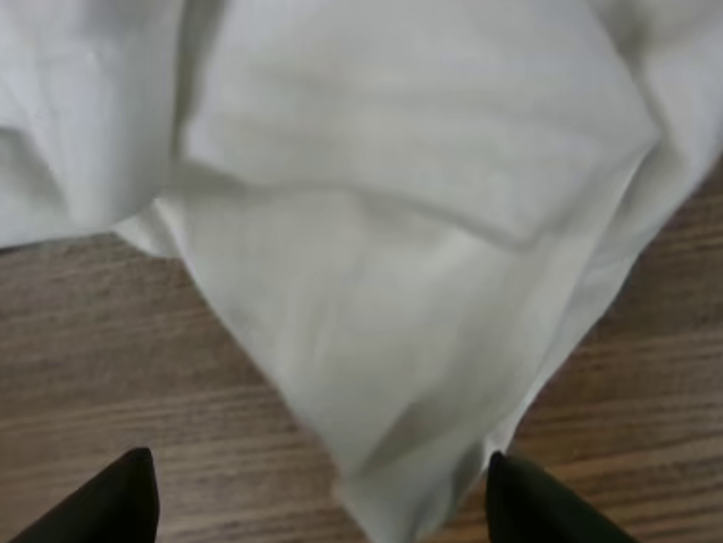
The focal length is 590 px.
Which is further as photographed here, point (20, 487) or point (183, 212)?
point (20, 487)

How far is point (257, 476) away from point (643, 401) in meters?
0.09

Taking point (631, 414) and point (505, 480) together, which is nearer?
point (505, 480)

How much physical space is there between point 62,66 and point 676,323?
11.8 cm

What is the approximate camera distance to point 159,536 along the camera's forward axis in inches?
5.69

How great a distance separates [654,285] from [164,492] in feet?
0.39

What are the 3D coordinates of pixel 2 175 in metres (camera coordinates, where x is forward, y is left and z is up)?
(0.111, 0.070, 0.019)

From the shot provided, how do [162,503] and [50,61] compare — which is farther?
[162,503]

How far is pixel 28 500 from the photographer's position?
0.15 meters

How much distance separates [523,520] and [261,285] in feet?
0.18

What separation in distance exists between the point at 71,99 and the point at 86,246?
5.4 centimetres

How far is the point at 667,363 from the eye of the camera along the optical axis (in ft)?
0.40

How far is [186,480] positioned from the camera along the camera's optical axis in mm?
140

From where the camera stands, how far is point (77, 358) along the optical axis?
0.447 feet

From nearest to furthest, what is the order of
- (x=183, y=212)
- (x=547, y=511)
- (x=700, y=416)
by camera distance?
(x=547, y=511), (x=183, y=212), (x=700, y=416)

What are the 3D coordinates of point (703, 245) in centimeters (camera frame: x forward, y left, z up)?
(11.5, -6.5, 0.5)

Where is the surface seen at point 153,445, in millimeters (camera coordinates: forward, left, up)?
(139, 50, -41)

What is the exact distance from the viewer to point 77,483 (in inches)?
5.67

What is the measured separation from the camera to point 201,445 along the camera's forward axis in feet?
0.45

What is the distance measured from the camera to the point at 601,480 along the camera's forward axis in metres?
0.13

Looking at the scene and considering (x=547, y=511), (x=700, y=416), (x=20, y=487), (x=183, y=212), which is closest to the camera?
(x=547, y=511)

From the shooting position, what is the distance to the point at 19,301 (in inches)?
5.29

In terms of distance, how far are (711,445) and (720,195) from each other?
0.05 m
